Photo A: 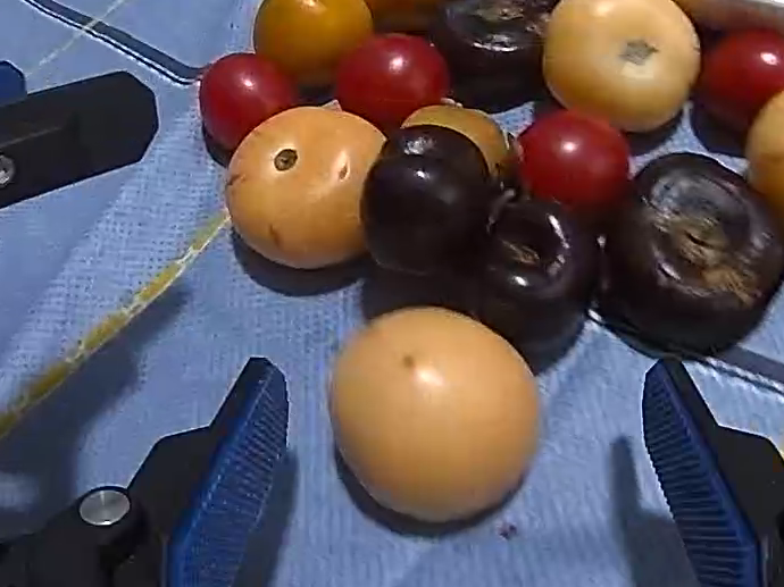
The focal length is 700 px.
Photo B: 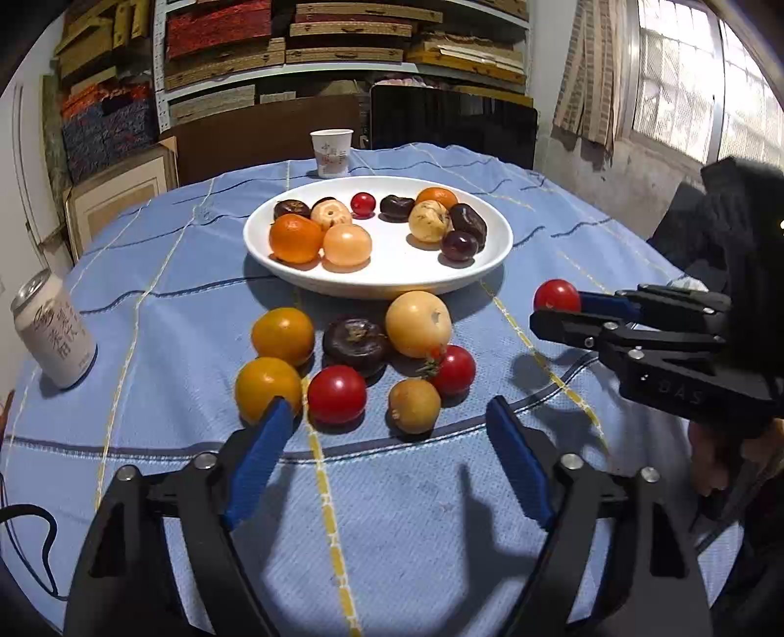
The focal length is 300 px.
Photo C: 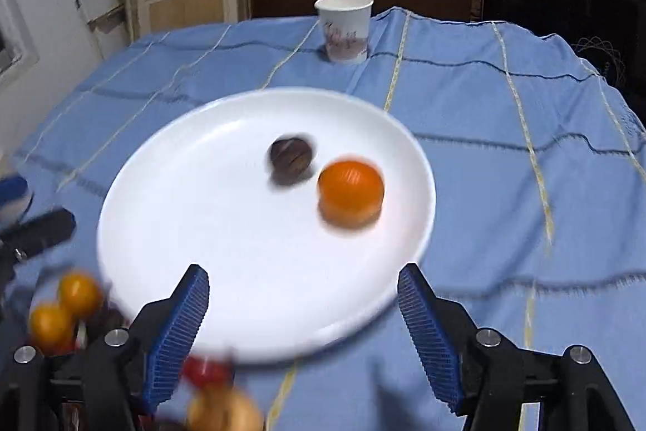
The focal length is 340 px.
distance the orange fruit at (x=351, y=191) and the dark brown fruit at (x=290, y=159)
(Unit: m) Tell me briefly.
Roughly 0.066 m.

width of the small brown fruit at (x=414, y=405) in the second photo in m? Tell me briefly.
0.027 m or so.

